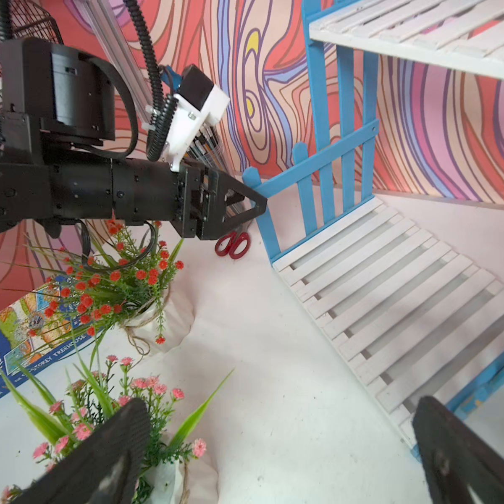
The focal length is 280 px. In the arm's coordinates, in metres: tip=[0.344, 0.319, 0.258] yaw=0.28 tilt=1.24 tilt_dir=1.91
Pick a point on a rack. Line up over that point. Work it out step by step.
Rack: at (430, 328)
Going straight down, the gripper lands at: (331, 497)
Error right in the image ≈ 0.135 m
Error up in the image ≈ 0.144 m
Image right, in the arm's axes = (cos(yaw), sin(yaw)) = (cos(0.28), sin(0.28)) = (0.961, 0.276)
Image up, in the arm's axes = (-sin(yaw), cos(yaw)) = (-0.276, 0.961)
Move = error right × image right + error up × image up = 0.135 × (0.961, 0.276) + 0.144 × (-0.276, 0.961) = (0.090, 0.176) m
Target = tip + move = (0.344, 0.319) + (0.090, 0.176) = (0.434, 0.495) m
Length of the move = √(0.090² + 0.176²) = 0.198 m
Already lined up (within 0.02 m)? 0.198 ≥ 0.02, so no
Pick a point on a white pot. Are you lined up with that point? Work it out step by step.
White pot: at (178, 308)
Going straight down, the gripper lands at: (331, 497)
Error right in the image ≈ -0.187 m
Error up in the image ≈ 0.188 m
Image right, in the arm's axes = (cos(yaw), sin(yaw)) = (cos(0.28), sin(0.28)) = (0.961, 0.276)
Image up, in the arm's axes = (-sin(yaw), cos(yaw)) = (-0.276, 0.961)
Move = error right × image right + error up × image up = -0.187 × (0.961, 0.276) + 0.188 × (-0.276, 0.961) = (-0.232, 0.129) m
Target = tip + move = (0.344, 0.319) + (-0.232, 0.129) = (0.112, 0.448) m
Length of the move = √((-0.232)² + 0.129²) = 0.265 m
Lined up (within 0.02 m)? 0.265 ≥ 0.02, so no
